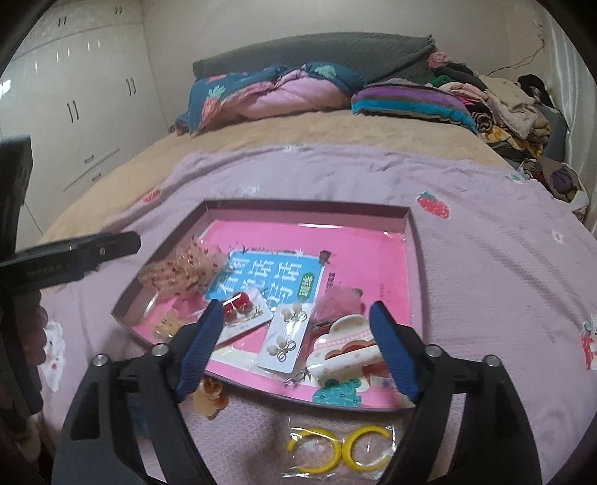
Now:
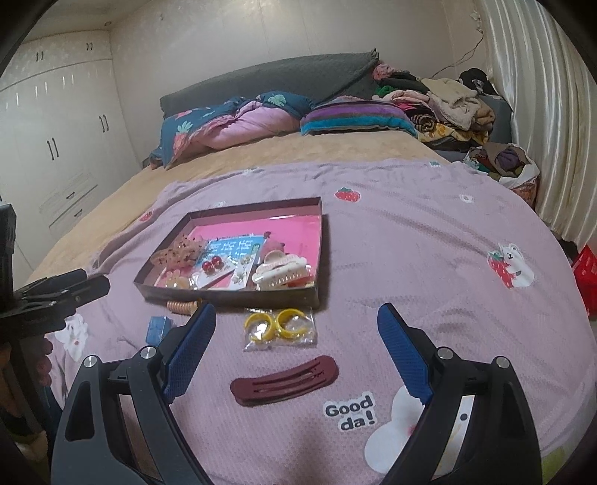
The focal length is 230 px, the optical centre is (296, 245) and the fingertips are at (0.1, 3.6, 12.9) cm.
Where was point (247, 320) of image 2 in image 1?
[295, 439]
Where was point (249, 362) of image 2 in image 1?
out of view
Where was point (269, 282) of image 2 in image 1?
[339, 377]
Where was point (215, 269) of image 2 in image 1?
[237, 315]
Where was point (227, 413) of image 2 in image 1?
out of view
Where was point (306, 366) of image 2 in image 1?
out of view
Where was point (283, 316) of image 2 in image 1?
[356, 437]
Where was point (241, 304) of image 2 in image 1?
[286, 405]
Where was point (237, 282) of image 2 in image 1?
[276, 355]
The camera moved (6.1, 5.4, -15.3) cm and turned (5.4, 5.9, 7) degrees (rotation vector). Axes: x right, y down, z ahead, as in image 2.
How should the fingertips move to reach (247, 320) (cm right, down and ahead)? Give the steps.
Same point in image 1: (295, 439)
Lens distortion: too large to triangulate
Depth ~ 25.5 cm
Right of the camera ~ -5.7 cm
Down from the camera ~ 8.9 cm
From the fingertips = (right, down, depth) - fingertips = (-5.7, 8.9, 25.5) - (0.1, 3.6, 12.9) = (-5.8, 5.3, 12.6) cm
Between the fingers? no
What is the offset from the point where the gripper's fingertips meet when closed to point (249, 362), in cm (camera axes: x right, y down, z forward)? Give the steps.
Same point in image 1: out of view, so can't triangulate
Depth ~ 22.4 cm
Right of the camera ~ -5.1 cm
Down from the camera ~ 12.8 cm
From the fingertips = (right, down, depth) - fingertips = (-5.1, 12.8, 22.4) - (0.1, 3.6, 12.9) = (-5.2, 9.2, 9.5) cm
Between the fingers? no
